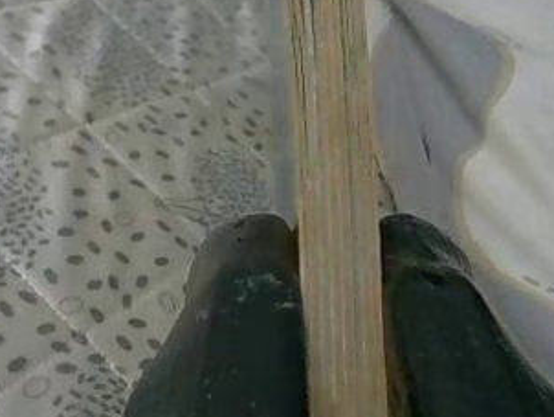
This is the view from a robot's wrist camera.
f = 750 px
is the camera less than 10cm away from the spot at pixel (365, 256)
yes

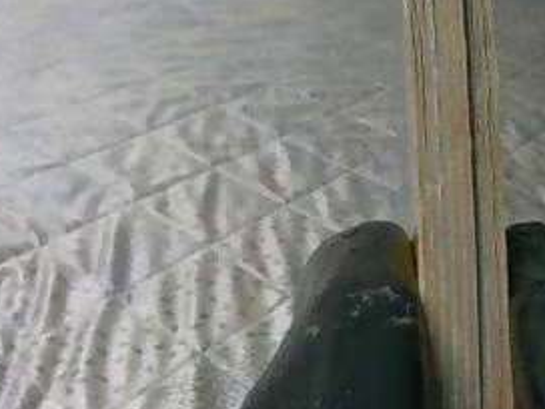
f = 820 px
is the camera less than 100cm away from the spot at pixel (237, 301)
yes

